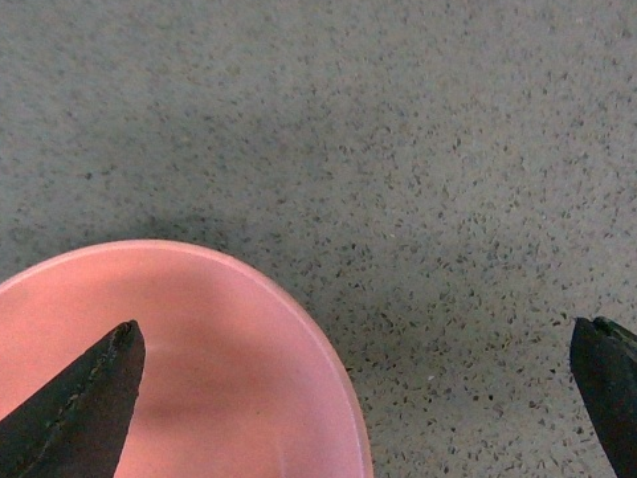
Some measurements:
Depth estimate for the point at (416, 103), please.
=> approximately 25.7cm
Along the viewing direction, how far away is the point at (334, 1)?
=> approximately 28.5cm
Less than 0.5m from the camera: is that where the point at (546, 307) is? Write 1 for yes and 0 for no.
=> 1
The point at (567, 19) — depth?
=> approximately 28.0cm
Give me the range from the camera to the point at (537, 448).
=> approximately 19.5cm
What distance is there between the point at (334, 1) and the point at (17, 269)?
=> approximately 20.9cm
